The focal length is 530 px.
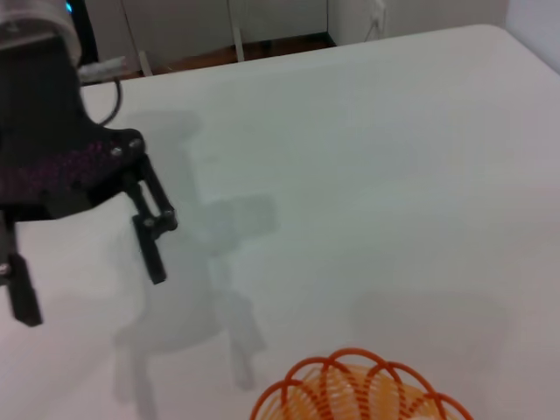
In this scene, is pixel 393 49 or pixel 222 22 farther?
pixel 222 22

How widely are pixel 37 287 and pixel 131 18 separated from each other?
1309mm

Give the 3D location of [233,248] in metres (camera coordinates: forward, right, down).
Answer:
(0.431, -0.043, 0.030)

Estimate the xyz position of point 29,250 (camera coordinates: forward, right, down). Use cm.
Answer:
(43.8, -21.0, 3.2)

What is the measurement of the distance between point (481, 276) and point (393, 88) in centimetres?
27.2

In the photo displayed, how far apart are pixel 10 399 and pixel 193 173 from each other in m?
0.241

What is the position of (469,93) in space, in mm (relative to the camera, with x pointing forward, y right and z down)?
(585, 201, -130)

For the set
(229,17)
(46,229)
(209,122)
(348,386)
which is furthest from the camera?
(229,17)

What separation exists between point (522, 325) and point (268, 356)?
0.177m

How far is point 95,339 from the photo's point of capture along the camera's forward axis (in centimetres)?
37.4

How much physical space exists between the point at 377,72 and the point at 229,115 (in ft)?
0.614

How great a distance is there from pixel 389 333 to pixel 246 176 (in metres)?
0.206

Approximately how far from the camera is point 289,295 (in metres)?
0.395

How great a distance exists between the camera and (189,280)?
409 millimetres

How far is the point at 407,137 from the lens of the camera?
530mm

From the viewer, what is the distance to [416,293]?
15.44 inches

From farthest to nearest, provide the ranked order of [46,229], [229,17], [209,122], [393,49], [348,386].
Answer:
[229,17], [393,49], [209,122], [46,229], [348,386]

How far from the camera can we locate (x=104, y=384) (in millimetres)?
349

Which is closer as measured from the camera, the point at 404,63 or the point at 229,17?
the point at 404,63

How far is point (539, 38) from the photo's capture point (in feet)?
2.115

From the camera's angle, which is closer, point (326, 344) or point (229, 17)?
point (326, 344)

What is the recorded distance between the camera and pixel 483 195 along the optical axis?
0.466m

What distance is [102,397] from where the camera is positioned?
1.122ft
